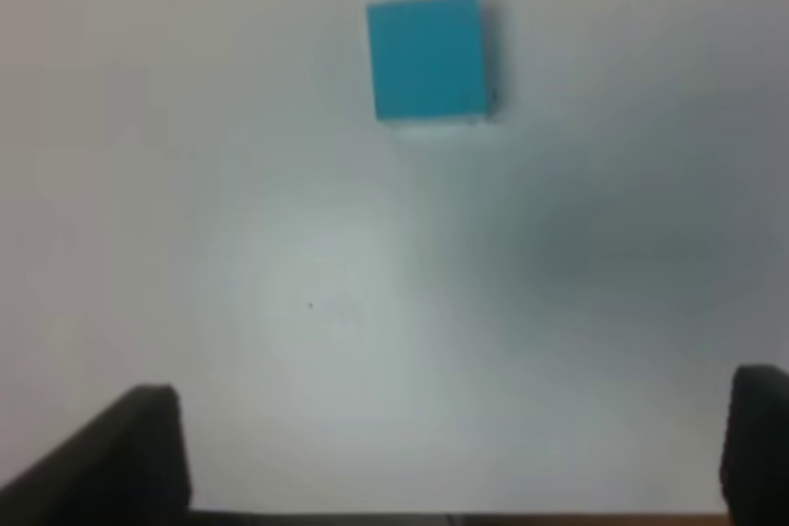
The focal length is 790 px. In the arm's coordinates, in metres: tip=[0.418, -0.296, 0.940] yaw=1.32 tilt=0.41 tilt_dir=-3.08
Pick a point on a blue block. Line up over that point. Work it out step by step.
Blue block: at (428, 55)
Spot straight below the gripper: (494, 291)
Error right in the picture ≈ -0.020 m
Error up in the picture ≈ 0.088 m
Picture right, in the arm's axes = (cos(yaw), sin(yaw)) = (cos(1.32), sin(1.32)) = (0.248, 0.969)
Picture up, in the arm's axes = (-sin(yaw), cos(yaw)) = (-0.969, 0.248)
Move = error right × picture right + error up × picture up = -0.020 × (0.248, 0.969) + 0.088 × (-0.969, 0.248) = (-0.090, 0.002) m
Target = tip + move = (0.418, -0.296) + (-0.090, 0.002) = (0.328, -0.294) m
Distance to move = √((-0.090)² + 0.002²) = 0.090 m
Lined up before moving (within 0.02 m)? 0.090 ≥ 0.02, so no
